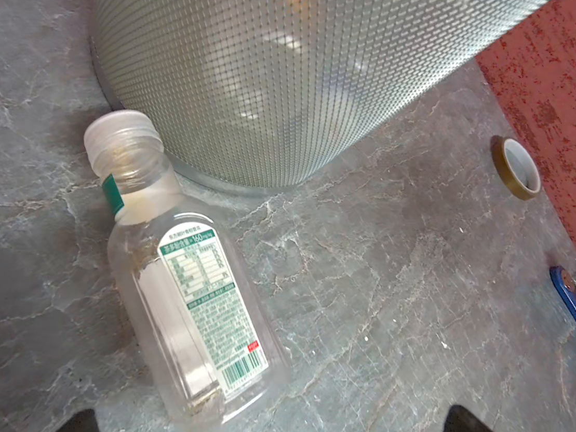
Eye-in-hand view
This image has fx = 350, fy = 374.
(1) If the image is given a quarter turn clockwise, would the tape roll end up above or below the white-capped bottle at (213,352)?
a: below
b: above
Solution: a
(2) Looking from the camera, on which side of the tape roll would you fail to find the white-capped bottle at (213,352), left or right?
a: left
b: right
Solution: b
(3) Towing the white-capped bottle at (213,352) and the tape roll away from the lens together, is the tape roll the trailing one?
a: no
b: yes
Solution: a
